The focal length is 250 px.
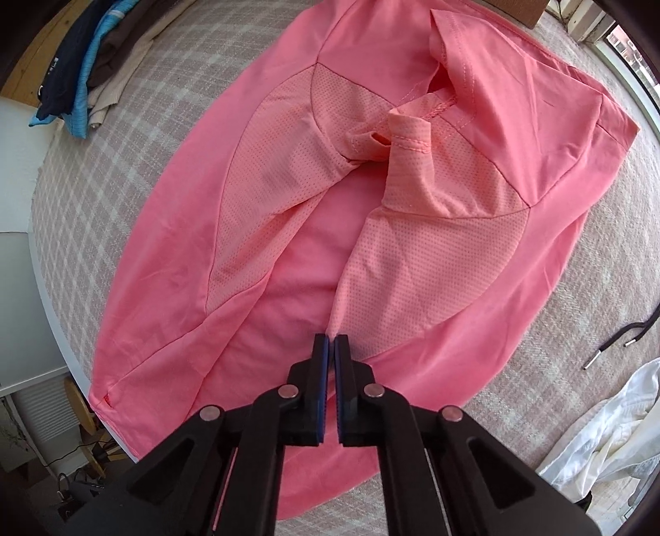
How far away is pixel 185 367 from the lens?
0.467ft

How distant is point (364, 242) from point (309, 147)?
0.05 metres

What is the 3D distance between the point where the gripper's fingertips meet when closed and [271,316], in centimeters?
3.7

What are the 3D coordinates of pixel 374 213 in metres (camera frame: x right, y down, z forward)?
(0.021, -0.030, 0.113)

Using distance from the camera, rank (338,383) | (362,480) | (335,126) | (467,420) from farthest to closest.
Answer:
(362,480) > (335,126) > (338,383) > (467,420)

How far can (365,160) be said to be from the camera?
0.11 meters

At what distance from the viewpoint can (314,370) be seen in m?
0.09

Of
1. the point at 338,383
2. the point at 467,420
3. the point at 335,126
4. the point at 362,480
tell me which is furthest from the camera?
the point at 362,480

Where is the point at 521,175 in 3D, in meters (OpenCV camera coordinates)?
(0.095, -0.052, 0.091)

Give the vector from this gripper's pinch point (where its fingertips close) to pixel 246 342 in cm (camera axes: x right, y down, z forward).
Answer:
(-4.9, 0.0, 0.9)

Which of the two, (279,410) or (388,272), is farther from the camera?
(388,272)

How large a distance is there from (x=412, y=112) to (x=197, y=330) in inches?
6.57

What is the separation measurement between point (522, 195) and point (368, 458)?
0.18 metres

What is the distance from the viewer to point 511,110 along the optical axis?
0.291ft

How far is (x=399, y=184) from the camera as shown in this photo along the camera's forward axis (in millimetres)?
97

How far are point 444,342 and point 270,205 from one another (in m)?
0.11

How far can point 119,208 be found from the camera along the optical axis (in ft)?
0.52

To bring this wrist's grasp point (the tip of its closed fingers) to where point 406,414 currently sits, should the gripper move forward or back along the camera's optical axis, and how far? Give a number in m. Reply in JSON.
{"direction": "back", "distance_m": 0.063}

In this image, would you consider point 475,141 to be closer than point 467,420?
No

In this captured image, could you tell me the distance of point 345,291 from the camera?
120 mm

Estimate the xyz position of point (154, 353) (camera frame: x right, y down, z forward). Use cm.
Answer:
(-13.1, 5.5, 15.0)

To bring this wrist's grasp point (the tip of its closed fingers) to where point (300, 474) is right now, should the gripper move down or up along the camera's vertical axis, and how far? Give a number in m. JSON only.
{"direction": "down", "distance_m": 0.102}

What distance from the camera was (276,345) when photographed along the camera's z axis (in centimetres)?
13.4

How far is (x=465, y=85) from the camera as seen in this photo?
0.08 meters

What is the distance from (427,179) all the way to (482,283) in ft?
0.18

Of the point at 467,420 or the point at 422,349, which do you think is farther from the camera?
the point at 422,349

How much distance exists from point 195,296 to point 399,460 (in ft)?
0.44
